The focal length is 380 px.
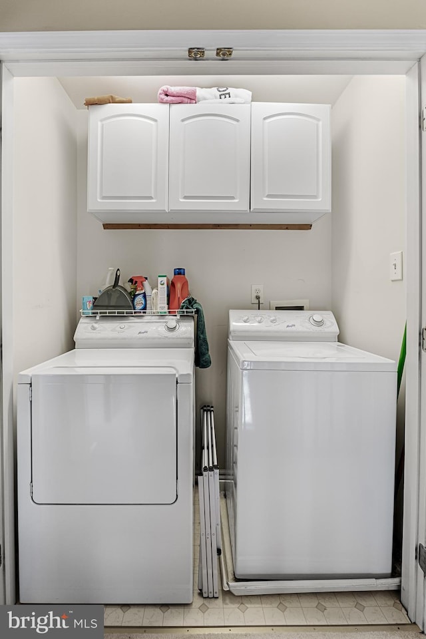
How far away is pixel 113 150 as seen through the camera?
2156 millimetres

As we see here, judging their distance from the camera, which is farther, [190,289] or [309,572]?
[190,289]

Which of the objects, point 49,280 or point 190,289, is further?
point 190,289

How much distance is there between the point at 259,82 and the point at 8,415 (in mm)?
2161

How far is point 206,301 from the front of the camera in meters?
2.58

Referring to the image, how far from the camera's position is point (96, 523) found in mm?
1423

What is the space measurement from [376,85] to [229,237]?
3.76ft

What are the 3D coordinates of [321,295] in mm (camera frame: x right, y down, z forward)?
(737, -165, 2619)

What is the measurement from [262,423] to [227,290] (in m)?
1.24

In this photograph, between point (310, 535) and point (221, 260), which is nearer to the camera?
point (310, 535)

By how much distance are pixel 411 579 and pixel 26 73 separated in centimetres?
234

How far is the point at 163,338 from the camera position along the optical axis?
223 cm

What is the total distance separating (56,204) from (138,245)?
58cm

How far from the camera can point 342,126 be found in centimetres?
240

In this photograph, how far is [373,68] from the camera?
140 centimetres

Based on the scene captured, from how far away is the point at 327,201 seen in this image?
85.5 inches

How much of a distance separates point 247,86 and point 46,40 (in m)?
1.31

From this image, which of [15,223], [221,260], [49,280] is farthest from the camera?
[221,260]

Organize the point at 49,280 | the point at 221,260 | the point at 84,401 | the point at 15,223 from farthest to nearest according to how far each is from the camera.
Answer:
1. the point at 221,260
2. the point at 49,280
3. the point at 15,223
4. the point at 84,401

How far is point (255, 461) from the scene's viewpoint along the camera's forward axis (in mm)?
1510

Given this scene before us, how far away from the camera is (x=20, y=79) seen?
1.76m

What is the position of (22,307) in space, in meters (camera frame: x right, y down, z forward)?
(-0.87, -0.05, 1.76)

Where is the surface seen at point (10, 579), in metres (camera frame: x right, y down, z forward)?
(-0.76, 0.97, 1.44)
